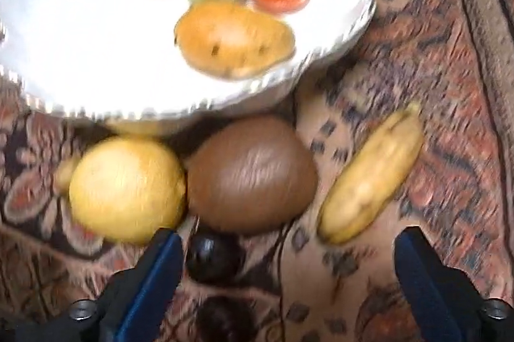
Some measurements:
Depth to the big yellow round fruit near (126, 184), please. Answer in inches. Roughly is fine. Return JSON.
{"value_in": 6}

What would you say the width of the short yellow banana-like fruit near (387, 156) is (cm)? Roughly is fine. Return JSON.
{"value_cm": 3}

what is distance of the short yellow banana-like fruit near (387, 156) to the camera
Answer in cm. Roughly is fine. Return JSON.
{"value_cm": 19}

